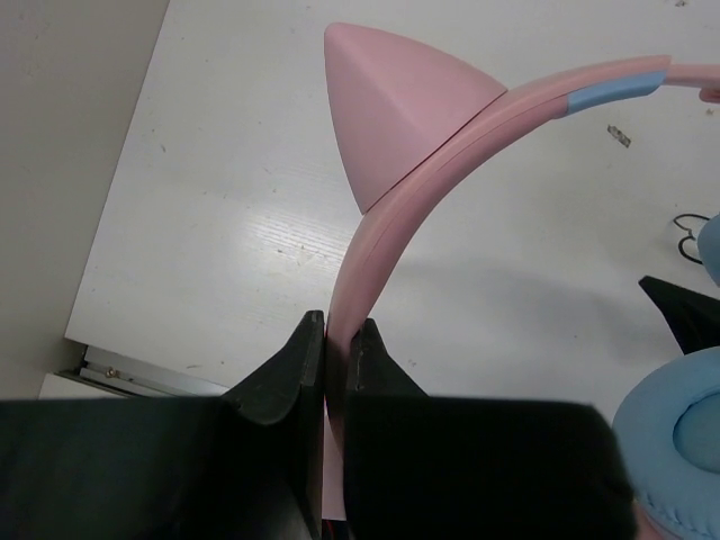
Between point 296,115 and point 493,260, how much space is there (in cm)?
27.5

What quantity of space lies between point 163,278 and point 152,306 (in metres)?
0.03

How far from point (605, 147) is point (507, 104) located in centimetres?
46.1

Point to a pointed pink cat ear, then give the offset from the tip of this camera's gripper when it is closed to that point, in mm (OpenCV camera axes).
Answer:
(394,107), offset (15, -59, -39)

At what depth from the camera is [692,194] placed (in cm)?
47.8

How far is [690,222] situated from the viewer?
47.6cm

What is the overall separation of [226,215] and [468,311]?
0.948 ft

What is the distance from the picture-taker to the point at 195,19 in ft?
1.70

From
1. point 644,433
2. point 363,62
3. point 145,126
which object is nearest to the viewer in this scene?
point 363,62

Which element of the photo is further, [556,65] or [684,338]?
[556,65]

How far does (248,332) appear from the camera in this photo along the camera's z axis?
489 millimetres

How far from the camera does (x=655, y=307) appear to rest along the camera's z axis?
47.1cm

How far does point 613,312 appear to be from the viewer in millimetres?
473

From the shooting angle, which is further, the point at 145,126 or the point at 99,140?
the point at 145,126

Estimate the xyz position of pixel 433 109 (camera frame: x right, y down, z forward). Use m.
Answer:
(0.018, -0.041, 0.109)

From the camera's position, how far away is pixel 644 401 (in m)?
0.17

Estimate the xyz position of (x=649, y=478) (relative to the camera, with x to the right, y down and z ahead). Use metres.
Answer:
(0.103, 0.073, 0.156)

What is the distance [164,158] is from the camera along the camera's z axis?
50.5 centimetres
